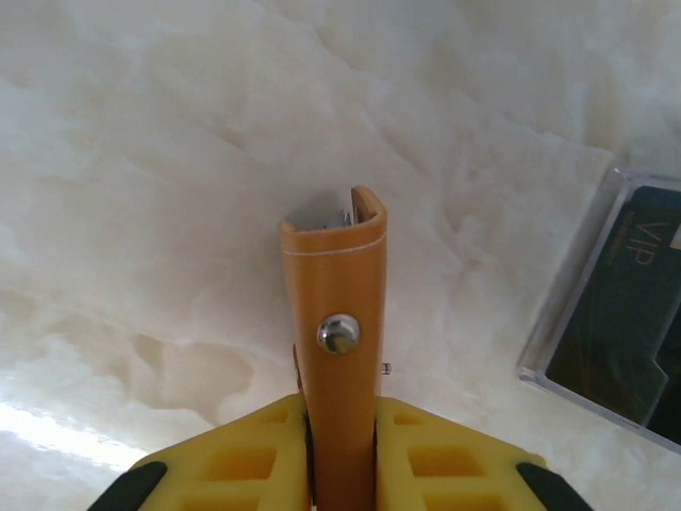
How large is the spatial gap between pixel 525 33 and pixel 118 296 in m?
0.173

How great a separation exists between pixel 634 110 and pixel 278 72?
0.165 meters

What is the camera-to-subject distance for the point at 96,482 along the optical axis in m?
0.128

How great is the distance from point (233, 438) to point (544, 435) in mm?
181

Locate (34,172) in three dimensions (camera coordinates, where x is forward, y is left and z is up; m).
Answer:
(0.111, 0.082, 0.023)

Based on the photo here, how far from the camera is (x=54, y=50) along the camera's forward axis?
4.29 inches

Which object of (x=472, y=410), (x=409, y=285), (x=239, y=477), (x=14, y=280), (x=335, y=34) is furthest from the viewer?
(x=472, y=410)

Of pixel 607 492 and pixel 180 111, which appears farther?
pixel 607 492

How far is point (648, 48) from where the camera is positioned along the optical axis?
18.6 cm

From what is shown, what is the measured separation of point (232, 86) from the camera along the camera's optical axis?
126mm

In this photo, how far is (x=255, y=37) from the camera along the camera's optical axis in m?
0.126

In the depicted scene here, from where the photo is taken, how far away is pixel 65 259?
117mm

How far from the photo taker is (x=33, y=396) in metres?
0.119

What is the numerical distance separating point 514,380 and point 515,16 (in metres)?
0.150

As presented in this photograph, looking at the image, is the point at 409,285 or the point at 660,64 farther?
the point at 660,64

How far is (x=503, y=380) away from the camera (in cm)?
18.4

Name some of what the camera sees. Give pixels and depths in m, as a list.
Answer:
- orange leather-like folding card holder [331,309]: 0.064 m

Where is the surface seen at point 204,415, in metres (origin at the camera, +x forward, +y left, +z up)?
(0.138, 0.045, -0.051)
